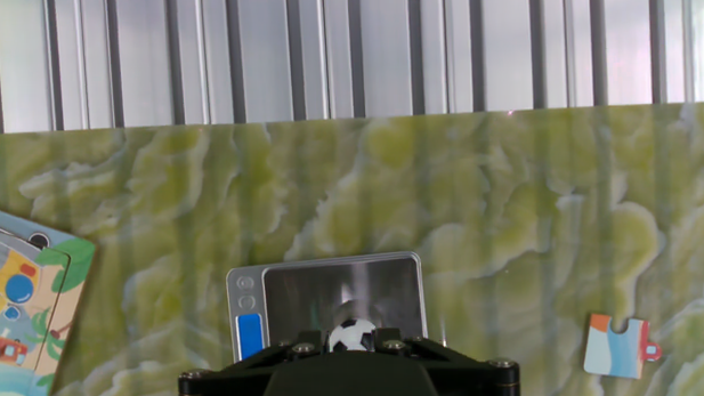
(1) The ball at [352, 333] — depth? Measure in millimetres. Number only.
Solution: 298
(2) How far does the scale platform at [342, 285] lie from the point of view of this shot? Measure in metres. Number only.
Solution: 0.333
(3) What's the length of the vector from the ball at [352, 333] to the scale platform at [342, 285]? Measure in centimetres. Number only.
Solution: 4.2
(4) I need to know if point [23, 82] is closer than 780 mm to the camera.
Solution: Yes.
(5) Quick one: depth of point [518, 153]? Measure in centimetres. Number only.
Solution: 34.6
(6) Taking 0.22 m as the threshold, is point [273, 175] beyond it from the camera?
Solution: Yes.
